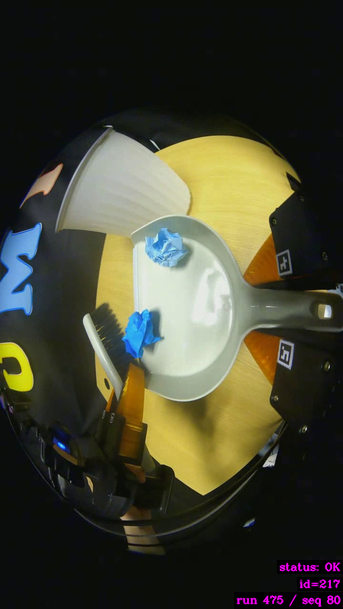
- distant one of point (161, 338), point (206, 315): Point (161, 338).
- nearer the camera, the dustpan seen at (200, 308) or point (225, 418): The dustpan seen at (200, 308).
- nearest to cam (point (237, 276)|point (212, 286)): Point (237, 276).
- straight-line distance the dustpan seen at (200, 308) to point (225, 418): 0.220 m.
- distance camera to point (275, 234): 0.071 m.
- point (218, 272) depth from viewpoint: 0.153 m.
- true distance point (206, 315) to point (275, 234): 0.112 m.
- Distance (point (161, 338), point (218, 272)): 0.111 m.
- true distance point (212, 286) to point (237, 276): 0.036 m.
